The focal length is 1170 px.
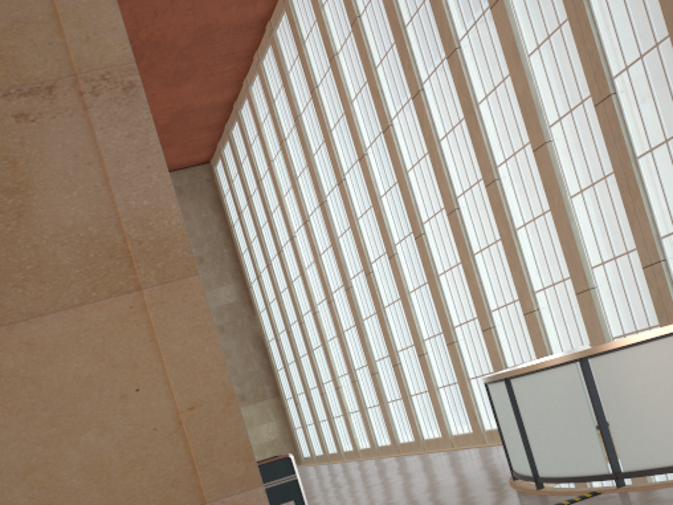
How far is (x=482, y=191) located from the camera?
104 feet

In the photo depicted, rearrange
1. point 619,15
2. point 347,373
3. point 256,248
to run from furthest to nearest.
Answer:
point 256,248 → point 347,373 → point 619,15

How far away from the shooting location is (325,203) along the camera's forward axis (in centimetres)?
4662

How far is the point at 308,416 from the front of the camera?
2385 inches

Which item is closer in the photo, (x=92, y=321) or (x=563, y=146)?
(x=92, y=321)

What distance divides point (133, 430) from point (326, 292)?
39.1 m

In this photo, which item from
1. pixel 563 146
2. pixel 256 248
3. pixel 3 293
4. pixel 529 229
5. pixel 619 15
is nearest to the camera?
pixel 3 293

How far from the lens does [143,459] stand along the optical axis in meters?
10.7

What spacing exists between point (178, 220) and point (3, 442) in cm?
258

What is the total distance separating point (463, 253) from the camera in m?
33.8

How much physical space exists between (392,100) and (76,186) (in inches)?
1034

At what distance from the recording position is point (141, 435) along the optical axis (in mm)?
10730

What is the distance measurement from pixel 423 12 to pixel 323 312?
21.1 meters

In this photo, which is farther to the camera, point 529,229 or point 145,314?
point 529,229

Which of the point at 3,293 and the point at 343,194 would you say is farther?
the point at 343,194

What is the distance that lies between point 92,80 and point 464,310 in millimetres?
24914

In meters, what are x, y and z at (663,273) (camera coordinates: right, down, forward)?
(6.60, 0.42, 23.62)

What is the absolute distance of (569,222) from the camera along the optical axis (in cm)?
2706

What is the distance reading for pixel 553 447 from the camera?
605 inches

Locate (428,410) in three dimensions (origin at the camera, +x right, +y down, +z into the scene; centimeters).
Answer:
(324, 553, 4091)

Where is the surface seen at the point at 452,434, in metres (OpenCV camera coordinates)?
(3.90, 6.08, 38.99)

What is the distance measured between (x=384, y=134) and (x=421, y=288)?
5.04 m

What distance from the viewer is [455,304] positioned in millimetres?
35814
